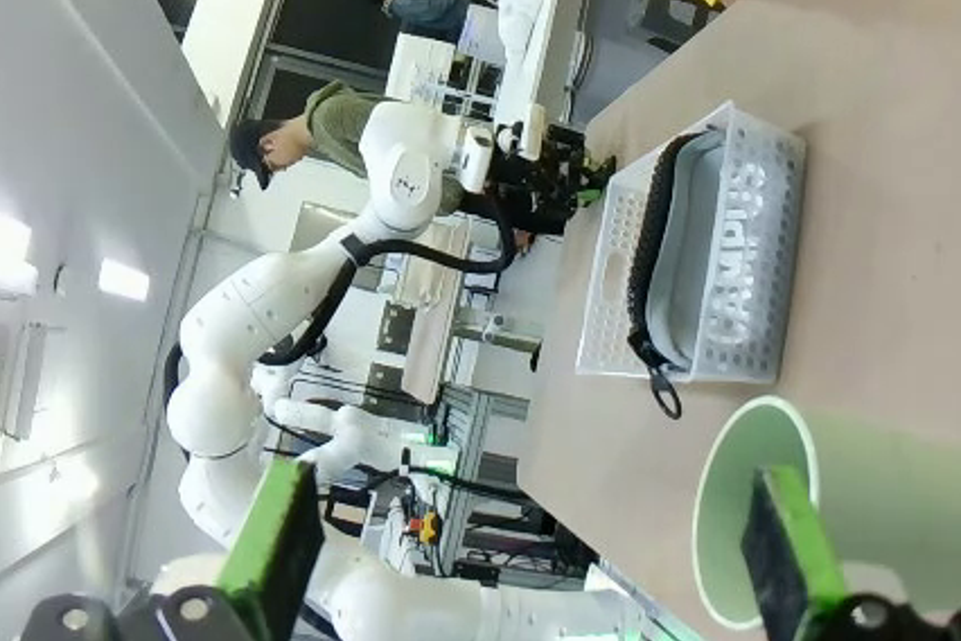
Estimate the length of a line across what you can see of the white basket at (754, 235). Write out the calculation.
Actual span ≈ 20.9 cm
Edges: (672, 384), (707, 115)
Span in pixels = √((707 - 672)² + (384 - 115)²) = 271 px
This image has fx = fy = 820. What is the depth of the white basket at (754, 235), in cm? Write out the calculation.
Distance = focal length × actual span / span in pixels = 820 × 20.9 / 271 = 63.2 cm
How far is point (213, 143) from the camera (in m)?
5.42
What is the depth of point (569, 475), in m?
0.99
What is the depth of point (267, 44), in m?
5.93
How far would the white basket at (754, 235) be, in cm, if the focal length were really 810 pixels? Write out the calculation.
Distance = focal length × actual span / span in pixels = 810 × 20.9 / 271 = 62.5 cm
